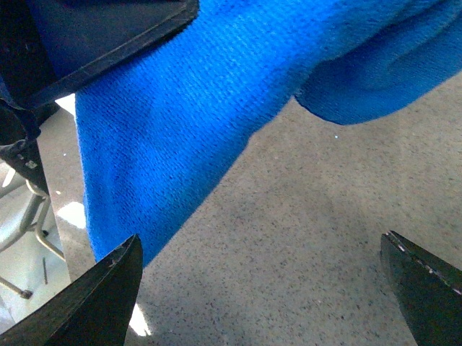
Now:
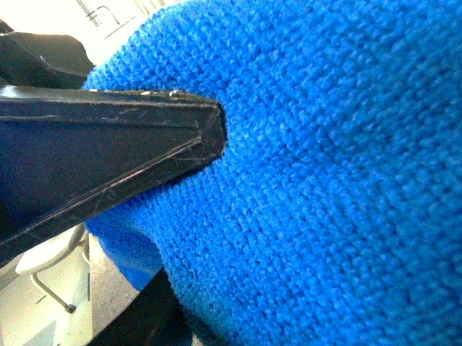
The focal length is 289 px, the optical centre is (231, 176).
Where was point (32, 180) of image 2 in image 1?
[101, 48]
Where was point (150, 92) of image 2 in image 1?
out of view
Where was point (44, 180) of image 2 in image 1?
[109, 48]
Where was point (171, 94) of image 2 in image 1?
out of view
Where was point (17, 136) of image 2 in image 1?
[94, 18]
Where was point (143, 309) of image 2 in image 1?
on the gripper
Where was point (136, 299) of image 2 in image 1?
on the gripper
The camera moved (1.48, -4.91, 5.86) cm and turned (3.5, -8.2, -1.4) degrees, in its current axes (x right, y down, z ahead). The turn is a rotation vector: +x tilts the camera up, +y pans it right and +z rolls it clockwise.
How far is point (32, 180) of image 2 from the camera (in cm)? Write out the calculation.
Same point in image 1: (101, 48)
Lens distortion: small
With the camera's turn undone = (101, 48) rotated by (-3.5, 8.2, 1.4) degrees = (153, 72)
Parallax in x = 153 - 32 = 121 px
Pixels from centre = 153 - 231 = -78 px
Depth = (focal length * move right - pixels from centre * move ahead) / parallax = (289 * 1.48 - (-78) * 5.86) / 121 = (427.72 - (-457.08)) / 121 = 884.8 / 121 = 7.3 cm
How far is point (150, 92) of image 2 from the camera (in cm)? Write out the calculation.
Same point in image 1: out of view, so can't triangulate
Depth: about 7.0 cm
